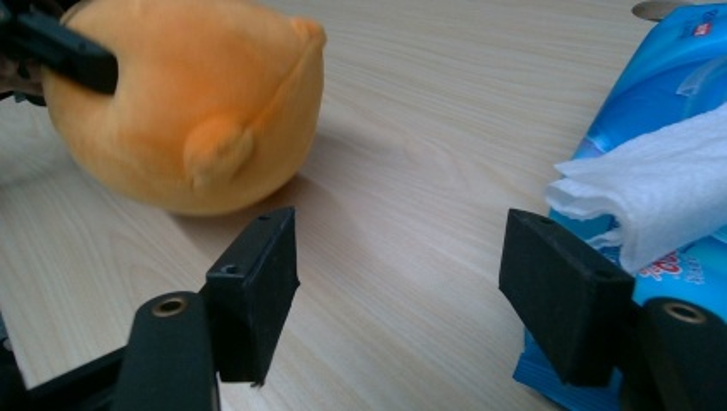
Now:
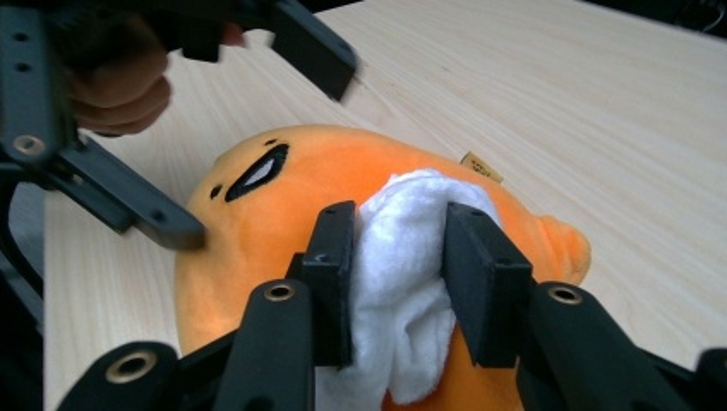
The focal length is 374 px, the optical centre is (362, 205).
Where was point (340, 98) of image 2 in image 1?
moved
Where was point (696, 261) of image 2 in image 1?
[452, 105]
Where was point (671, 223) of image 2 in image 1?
[441, 88]
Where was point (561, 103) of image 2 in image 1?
[379, 34]
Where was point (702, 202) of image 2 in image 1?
[463, 72]
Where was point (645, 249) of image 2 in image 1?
[421, 107]
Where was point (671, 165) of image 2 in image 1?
[448, 54]
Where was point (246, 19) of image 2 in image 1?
moved
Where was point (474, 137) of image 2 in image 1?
hidden
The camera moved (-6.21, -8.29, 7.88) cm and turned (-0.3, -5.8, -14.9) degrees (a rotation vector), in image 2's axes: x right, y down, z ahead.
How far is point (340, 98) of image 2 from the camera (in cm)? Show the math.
In image 1: it moved, so can't triangulate
Depth ≈ 16.3 cm
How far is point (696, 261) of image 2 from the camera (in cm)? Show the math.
In image 1: (452, 105)
Lens distortion: small
With the camera's turn undone = (452, 105) rotated by (0.3, 5.8, 14.9) degrees = (517, 132)
Shift in x = 517 - 696 = -179 px
Pixels from centre = 517 - 362 = 155 px
Depth = (focal length * move right - pixels from centre * move ahead) / shift = (374 * (-6.21) - 155 * 7.88) / (-179) = (-2322.54 - 1221.4) / (-179) = -3543.94 / (-179) = 19.8 cm
